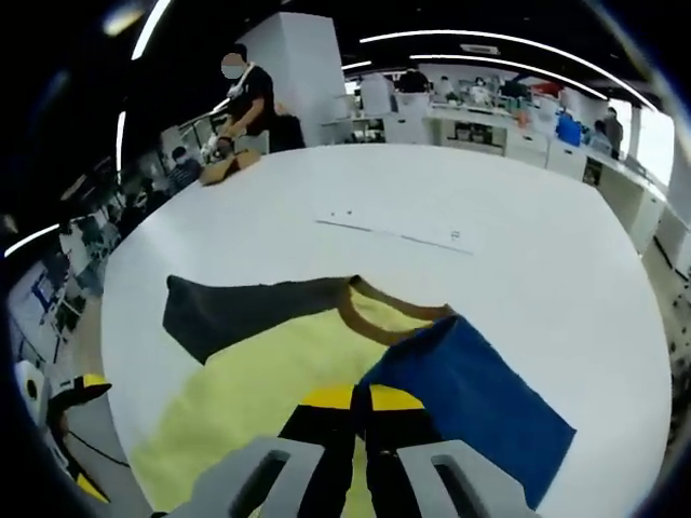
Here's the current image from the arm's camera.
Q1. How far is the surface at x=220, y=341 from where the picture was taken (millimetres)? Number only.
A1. 256

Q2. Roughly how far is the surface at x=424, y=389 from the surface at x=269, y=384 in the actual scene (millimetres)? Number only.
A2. 144

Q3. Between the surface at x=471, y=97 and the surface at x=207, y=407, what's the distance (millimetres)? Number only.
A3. 5722

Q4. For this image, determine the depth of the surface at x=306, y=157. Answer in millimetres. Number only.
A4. 876

